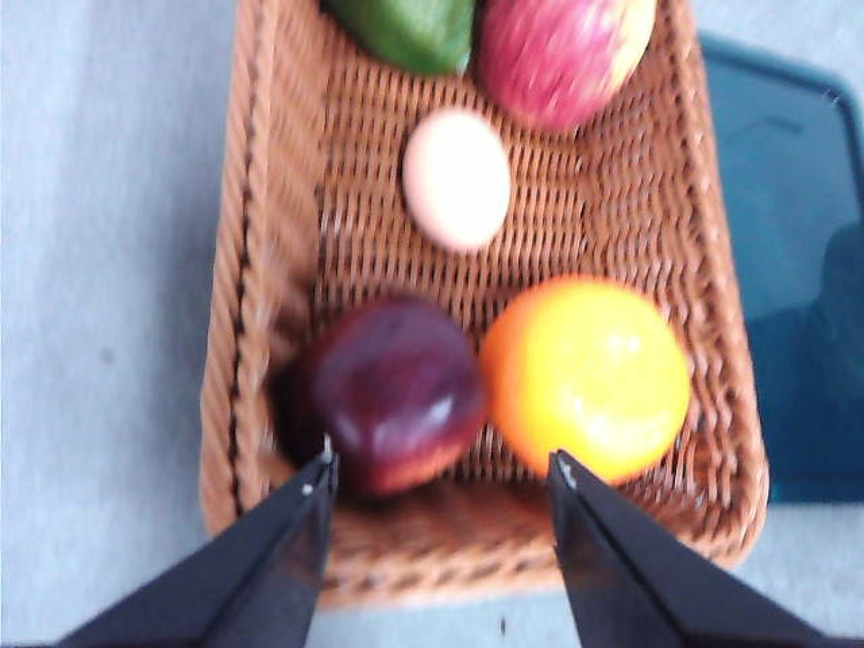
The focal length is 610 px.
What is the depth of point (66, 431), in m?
0.213
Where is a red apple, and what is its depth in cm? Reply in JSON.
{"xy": [560, 56], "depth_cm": 24.8}
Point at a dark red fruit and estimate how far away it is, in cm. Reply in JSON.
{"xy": [393, 392], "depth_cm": 18.2}
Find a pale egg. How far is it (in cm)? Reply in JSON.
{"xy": [458, 180], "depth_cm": 23.9}
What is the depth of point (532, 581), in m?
0.186
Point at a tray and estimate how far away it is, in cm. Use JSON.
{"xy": [797, 270], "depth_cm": 35.5}
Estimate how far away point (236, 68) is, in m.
0.203
